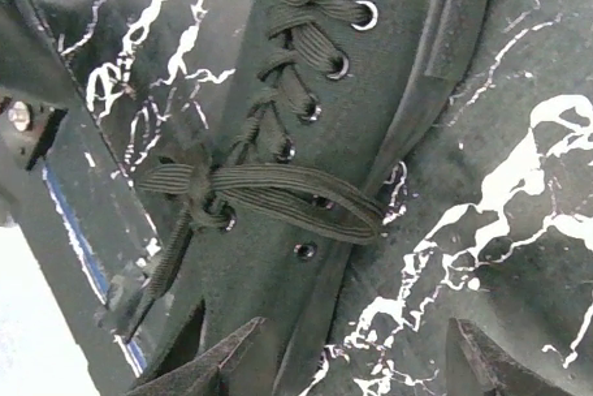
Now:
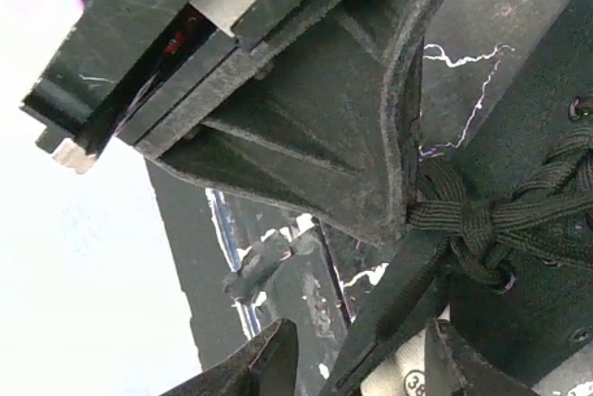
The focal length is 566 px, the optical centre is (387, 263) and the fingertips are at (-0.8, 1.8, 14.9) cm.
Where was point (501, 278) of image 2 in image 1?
[226, 219]
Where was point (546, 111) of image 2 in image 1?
[249, 86]
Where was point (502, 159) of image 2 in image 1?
[231, 129]
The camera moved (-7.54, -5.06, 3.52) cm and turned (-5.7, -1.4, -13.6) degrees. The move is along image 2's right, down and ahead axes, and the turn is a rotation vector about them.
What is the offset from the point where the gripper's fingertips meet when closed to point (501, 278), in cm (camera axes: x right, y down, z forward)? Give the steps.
In image 1: (226, 219)
Lens distortion: small
Without the rotation = (226, 219) rotated by (5.7, 1.4, 13.6) degrees = (260, 127)
Shift in x = 260 − 501 = -241 px
Pixels from centre = 260 − 387 = -127 px
Depth = (focal length × move right − pixels from centre × move ahead) ÷ shift = (566 × (-7.54) − (-127) × 3.52) ÷ (-241) = (-4267.64 − (-447.04)) ÷ (-241) = -3820.6 ÷ (-241) = 15.9 cm
Right of the camera = (x − centre x) × depth ÷ focal length = (501 − 387) × 15.9 ÷ 566 = 3.2 cm
Down from the camera = (y − centre y) × depth ÷ focal length = (278 − 263) × 15.9 ÷ 566 = 0.4 cm
From the fingertips = (right, down, depth) − fingertips = (3.2, 0.4, 15.9) − (-0.8, 1.8, 14.9) = (4.0, -1.4, 1.0) cm
Would the fingertips close on that exact spot? no
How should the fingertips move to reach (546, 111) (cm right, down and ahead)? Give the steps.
In image 1: (249, 86)
Lens distortion: small
Without the rotation = (249, 86) rotated by (5.7, 1.4, 13.6) degrees = (312, -4)
Shift in x = 312 − 546 = -234 px
Pixels from centre = 312 − 387 = -75 px
Depth = (focal length × move right − pixels from centre × move ahead) ÷ shift = (566 × (-7.54) − (-75) × 3.52) ÷ (-234) = (-4267.64 − (-264)) ÷ (-234) = -4003.64 ÷ (-234) = 17.1 cm
Right of the camera = (x − centre x) × depth ÷ focal length = (546 − 387) × 17.1 ÷ 566 = 4.8 cm
Down from the camera = (y − centre y) × depth ÷ focal length = (111 − 263) × 17.1 ÷ 566 = -4.6 cm
From the fingertips = (right, down, depth) − fingertips = (4.8, -4.6, 17.1) − (-0.8, 1.8, 14.9) = (5.6, -6.4, 2.2) cm
Would the fingertips close on that exact spot? no
